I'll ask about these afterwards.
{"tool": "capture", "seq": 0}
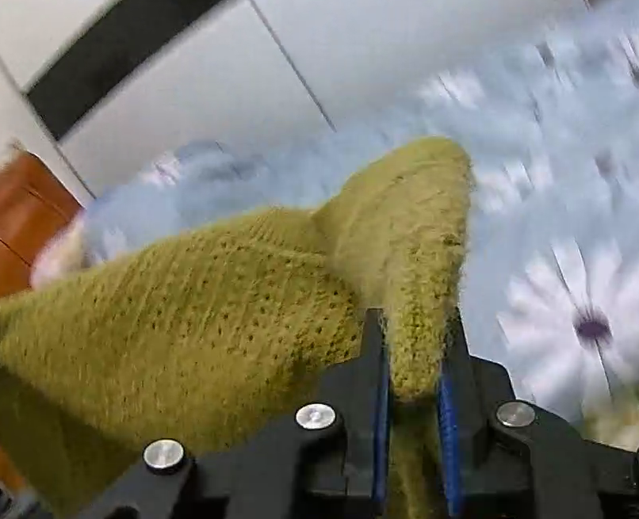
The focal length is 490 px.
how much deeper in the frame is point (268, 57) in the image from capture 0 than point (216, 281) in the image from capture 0 144.3 cm.
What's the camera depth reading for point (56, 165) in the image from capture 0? 185.8 cm.
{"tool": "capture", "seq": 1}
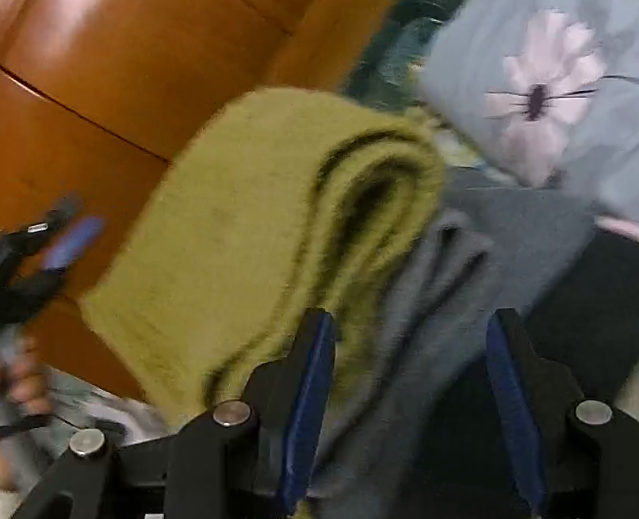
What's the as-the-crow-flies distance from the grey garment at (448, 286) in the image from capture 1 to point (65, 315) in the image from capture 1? 72.3 cm.
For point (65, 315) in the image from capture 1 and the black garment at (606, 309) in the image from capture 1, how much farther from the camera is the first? 55.1 cm.
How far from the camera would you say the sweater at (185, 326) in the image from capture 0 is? 15.1 cm.
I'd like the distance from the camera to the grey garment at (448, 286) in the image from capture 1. 17.9 cm.
